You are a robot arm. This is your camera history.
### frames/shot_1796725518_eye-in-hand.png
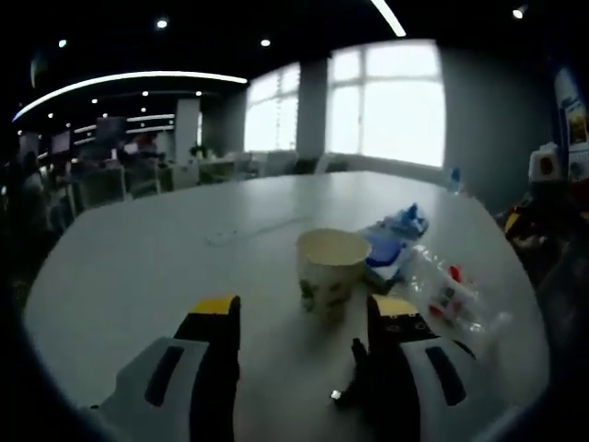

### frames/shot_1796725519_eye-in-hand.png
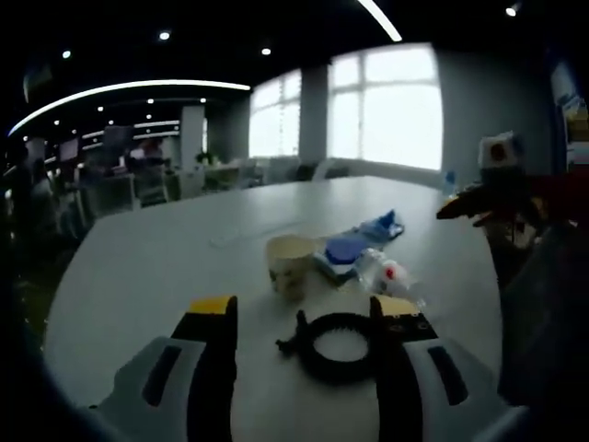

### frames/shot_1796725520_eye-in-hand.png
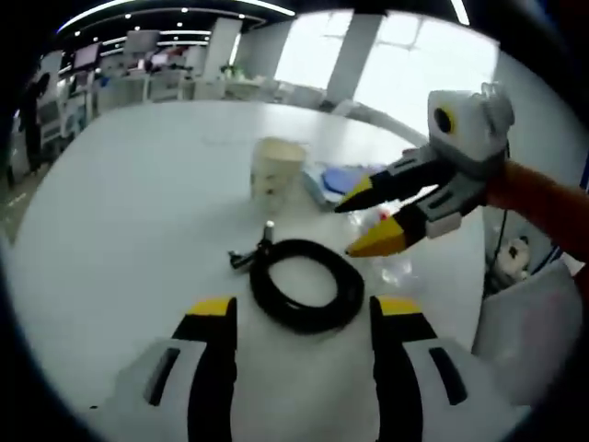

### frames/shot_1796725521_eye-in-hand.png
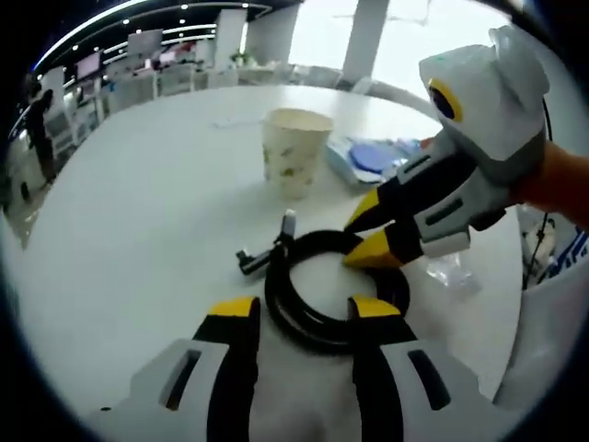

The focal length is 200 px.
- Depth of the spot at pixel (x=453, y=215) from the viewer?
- It's about 0.085 m away.
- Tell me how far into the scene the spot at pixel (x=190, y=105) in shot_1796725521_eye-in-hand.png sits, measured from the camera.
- 0.459 m, roughly.
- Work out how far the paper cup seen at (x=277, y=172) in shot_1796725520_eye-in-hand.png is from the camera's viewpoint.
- The camera is 0.204 m from the paper cup seen at (x=277, y=172) in shot_1796725520_eye-in-hand.png.
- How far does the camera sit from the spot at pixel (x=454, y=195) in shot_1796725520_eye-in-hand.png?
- Its depth is about 0.119 m.
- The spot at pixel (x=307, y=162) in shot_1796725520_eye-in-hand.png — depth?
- I'd say 0.412 m.
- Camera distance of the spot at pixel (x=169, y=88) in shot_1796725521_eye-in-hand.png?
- Around 1.785 m.
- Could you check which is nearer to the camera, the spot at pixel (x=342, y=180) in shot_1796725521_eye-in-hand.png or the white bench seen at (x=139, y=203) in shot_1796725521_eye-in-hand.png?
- It's the white bench seen at (x=139, y=203) in shot_1796725521_eye-in-hand.png.
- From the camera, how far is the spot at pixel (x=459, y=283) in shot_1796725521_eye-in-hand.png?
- About 0.152 m.
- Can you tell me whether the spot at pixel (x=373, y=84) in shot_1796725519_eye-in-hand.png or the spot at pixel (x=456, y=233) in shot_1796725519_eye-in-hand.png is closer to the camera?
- Closer: the spot at pixel (x=456, y=233) in shot_1796725519_eye-in-hand.png
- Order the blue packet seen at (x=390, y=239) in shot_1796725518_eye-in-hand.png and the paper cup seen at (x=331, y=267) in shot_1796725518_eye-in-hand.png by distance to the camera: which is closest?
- The nearer one is the paper cup.
